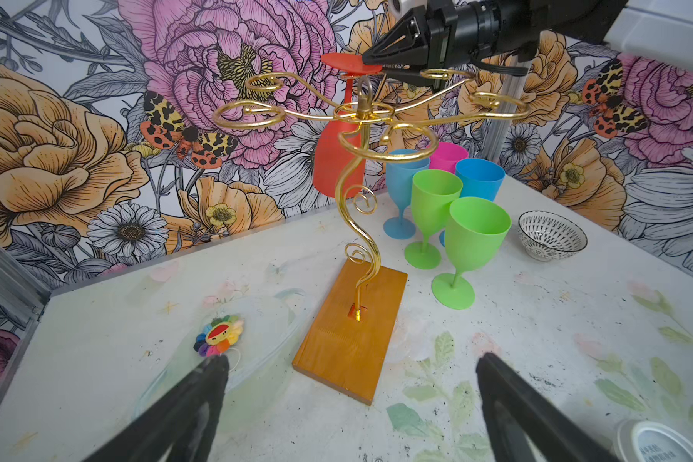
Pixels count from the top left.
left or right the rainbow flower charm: left
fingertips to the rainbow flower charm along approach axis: 23 cm
